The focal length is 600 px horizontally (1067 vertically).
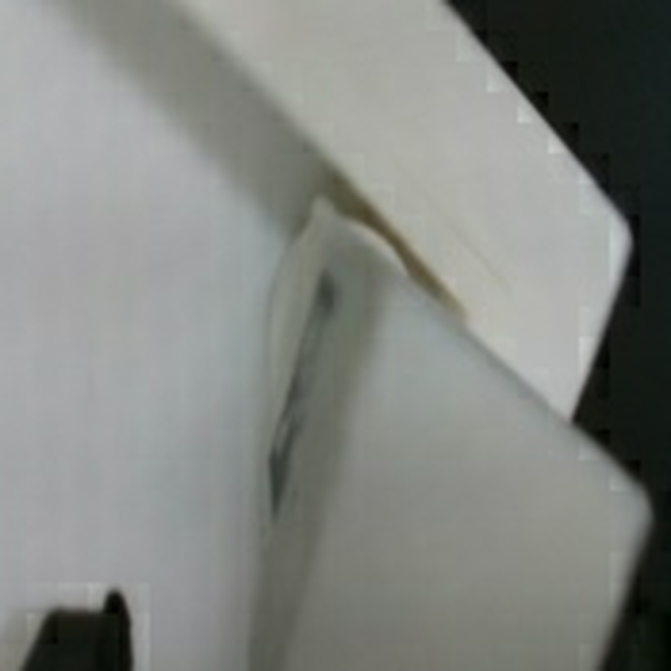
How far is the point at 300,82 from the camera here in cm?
12.0

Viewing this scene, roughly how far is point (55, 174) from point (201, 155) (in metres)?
0.033

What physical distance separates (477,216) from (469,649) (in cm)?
7.5

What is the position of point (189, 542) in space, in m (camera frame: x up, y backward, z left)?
(-0.029, -0.152, 0.036)

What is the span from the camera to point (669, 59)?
15.5cm

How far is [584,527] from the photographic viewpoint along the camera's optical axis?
0.060 m

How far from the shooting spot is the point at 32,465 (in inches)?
5.76

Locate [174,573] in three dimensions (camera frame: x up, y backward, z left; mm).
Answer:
(-34, -152, 40)

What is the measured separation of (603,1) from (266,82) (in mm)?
90

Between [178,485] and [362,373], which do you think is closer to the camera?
[362,373]

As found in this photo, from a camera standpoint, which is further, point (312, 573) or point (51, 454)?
point (51, 454)

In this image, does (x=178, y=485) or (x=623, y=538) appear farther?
(x=178, y=485)

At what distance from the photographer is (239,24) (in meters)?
0.117

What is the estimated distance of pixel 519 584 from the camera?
0.060 m

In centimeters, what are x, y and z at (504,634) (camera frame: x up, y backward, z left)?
(-1.7, -6.1, -1.7)

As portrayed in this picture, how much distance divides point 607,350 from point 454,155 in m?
0.064

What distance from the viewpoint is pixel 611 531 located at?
0.061 m

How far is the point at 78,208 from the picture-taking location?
142mm

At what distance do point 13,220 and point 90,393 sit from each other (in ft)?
0.092

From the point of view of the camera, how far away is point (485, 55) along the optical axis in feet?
0.406
